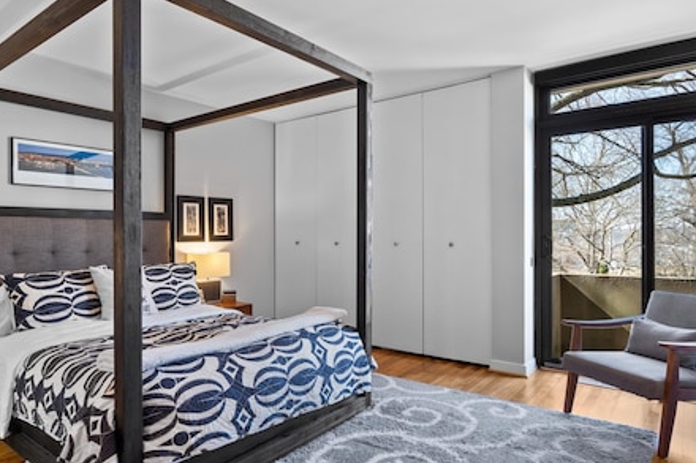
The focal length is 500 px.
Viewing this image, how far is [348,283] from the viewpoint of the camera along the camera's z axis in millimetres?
5348

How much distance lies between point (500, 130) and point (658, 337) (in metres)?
1.95

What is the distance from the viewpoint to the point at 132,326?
6.06ft

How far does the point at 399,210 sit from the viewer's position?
496 cm

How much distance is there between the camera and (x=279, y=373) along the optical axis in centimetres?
251

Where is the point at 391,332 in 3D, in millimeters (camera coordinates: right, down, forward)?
(413, 999, 5034)

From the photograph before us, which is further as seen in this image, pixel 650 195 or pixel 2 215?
pixel 650 195

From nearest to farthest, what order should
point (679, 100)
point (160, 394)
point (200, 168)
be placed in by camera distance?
point (160, 394) < point (679, 100) < point (200, 168)

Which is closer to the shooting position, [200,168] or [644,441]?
[644,441]

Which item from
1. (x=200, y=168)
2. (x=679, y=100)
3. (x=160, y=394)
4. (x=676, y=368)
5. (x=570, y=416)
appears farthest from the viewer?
(x=200, y=168)

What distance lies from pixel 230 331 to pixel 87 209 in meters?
1.85

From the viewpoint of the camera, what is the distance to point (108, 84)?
13.0 feet

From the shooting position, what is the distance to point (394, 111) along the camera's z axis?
4.95 m

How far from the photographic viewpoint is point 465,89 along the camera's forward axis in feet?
14.9

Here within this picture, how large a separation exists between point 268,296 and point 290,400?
3.20 meters

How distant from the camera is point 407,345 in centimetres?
493

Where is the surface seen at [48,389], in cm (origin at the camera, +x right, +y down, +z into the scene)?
(-139, 73, 222)

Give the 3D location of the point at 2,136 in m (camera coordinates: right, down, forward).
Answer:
(-2.45, -0.67, 3.34)

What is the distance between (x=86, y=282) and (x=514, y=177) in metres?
3.38

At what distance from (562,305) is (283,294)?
9.38 feet

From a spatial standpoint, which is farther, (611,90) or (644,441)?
(611,90)

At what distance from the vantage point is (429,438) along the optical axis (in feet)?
9.36

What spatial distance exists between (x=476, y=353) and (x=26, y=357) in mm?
3465
